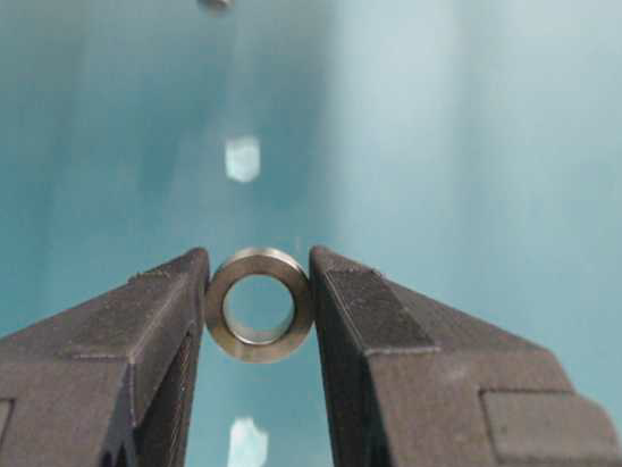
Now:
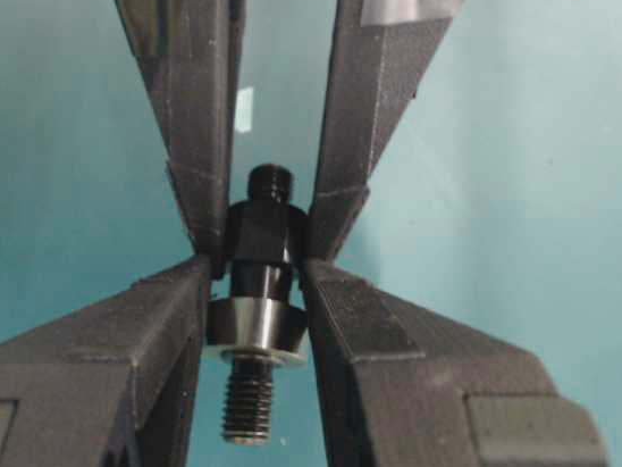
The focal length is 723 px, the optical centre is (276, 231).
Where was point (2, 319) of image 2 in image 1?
[61, 151]
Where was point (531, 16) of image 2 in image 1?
out of view
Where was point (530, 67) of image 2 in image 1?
out of view
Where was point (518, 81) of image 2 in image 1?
out of view
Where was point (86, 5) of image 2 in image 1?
out of view
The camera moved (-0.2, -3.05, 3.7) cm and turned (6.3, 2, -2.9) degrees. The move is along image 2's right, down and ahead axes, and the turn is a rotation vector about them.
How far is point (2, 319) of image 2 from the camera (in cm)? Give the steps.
In image 1: (61, 151)
Lens distortion: small
Corrected for the turn = (61, 151) rotated by (-6.3, -2, 2.9) degrees = (37, 219)
Shift in y = 219 - 319 = -100 px
Pixels from centre = 219 - 231 = -12 px
Depth = (focal length × move down - pixels from centre × move ahead) / shift = (723 × (-3.05) - (-12) × 3.7) / (-100) = (-2205.15 - (-44.4)) / (-100) = -2160.75 / (-100) = 21.6 cm
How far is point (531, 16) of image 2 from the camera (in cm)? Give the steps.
In image 1: out of view, so can't triangulate
Estimated depth ≈ 28.8 cm
